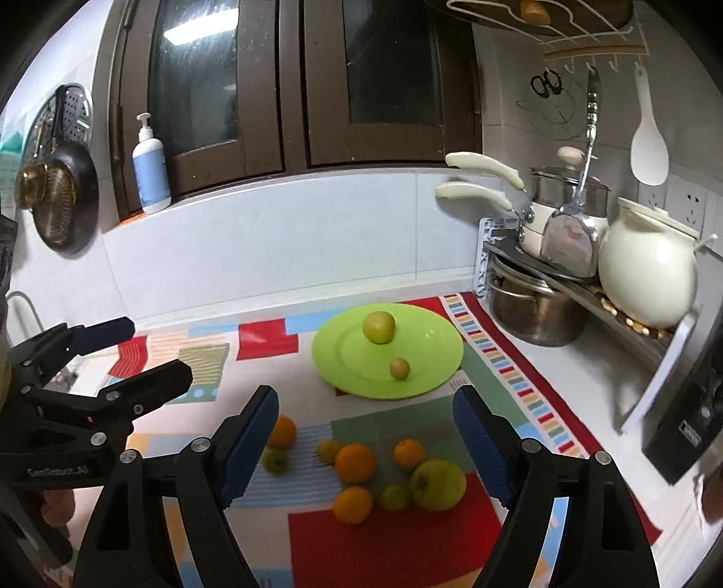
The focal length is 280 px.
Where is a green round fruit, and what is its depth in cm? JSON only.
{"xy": [395, 499], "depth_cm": 19.8}
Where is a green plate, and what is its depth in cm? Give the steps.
Position in the image: (350, 362)
Endpoints: (312, 351), (462, 351)
Span in the image = 462 - 312 = 150 px
Actual span: about 21.4 cm
Depth = focal length * actual span / span in the image = 280 * 21.4 / 150 = 39.9 cm
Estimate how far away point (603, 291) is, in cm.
27.0
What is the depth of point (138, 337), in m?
0.414
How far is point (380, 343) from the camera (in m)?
0.407
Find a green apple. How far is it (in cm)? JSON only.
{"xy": [438, 482], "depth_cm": 19.0}
